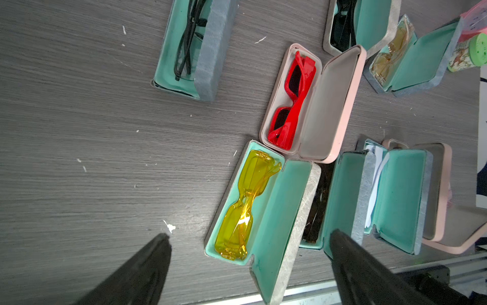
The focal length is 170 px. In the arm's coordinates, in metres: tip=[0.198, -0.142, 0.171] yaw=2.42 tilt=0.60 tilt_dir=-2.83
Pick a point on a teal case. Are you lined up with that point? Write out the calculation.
Teal case: at (281, 208)
Spot straight below the gripper: (211, 189)
Error right in the picture ≈ 0.085 m
Error up in the picture ≈ -0.020 m
Picture right, in the arm's axes = (cos(yaw), sin(yaw)) = (cos(2.42), sin(2.42)) = (-0.751, 0.661)
Picture up, in the arm's axes = (-sin(yaw), cos(yaw)) = (-0.661, -0.751)
Move = error right · picture right + error up · picture up = 0.085 · (-0.751, 0.661) + (-0.020) · (-0.661, -0.751) = (-0.051, 0.071) m
Goal = tip + move = (0.198, -0.142) + (-0.051, 0.071) = (0.147, -0.071) m
Length of the move = √((-0.051)² + 0.071²) = 0.087 m
Lined up (within 0.02 m)? 0.087 ≥ 0.02, so no
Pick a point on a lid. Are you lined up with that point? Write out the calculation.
Lid: at (376, 15)
Spot straight below the gripper: (211, 189)
Error right in the picture ≈ 0.259 m
Error up in the picture ≈ 0.258 m
Picture right, in the arm's axes = (cos(yaw), sin(yaw)) = (cos(2.42), sin(2.42)) = (-0.751, 0.661)
Picture up, in the arm's axes = (-sin(yaw), cos(yaw)) = (-0.661, -0.751)
Move = error right · picture right + error up · picture up = 0.259 · (-0.751, 0.661) + 0.258 · (-0.661, -0.751) = (-0.365, -0.023) m
Goal = tip + move = (0.198, -0.142) + (-0.365, -0.023) = (-0.167, -0.165) m
Length of the move = √((-0.365)² + (-0.023)²) = 0.366 m
Lined up (within 0.02 m)? 0.366 ≥ 0.02, so no
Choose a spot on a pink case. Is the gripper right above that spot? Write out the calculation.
Pink case: at (328, 101)
Spot straight below the gripper: (211, 189)
Error right in the picture ≈ 0.159 m
Error up in the picture ≈ 0.117 m
Picture right, in the arm's axes = (cos(yaw), sin(yaw)) = (cos(2.42), sin(2.42)) = (-0.751, 0.661)
Picture up, in the arm's axes = (-sin(yaw), cos(yaw)) = (-0.661, -0.751)
Move = error right · picture right + error up · picture up = 0.159 · (-0.751, 0.661) + 0.117 · (-0.661, -0.751) = (-0.197, 0.017) m
Goal = tip + move = (0.198, -0.142) + (-0.197, 0.017) = (0.001, -0.125) m
Length of the move = √((-0.197)² + 0.017²) = 0.198 m
Lined up (within 0.02 m)? 0.198 ≥ 0.02, so no
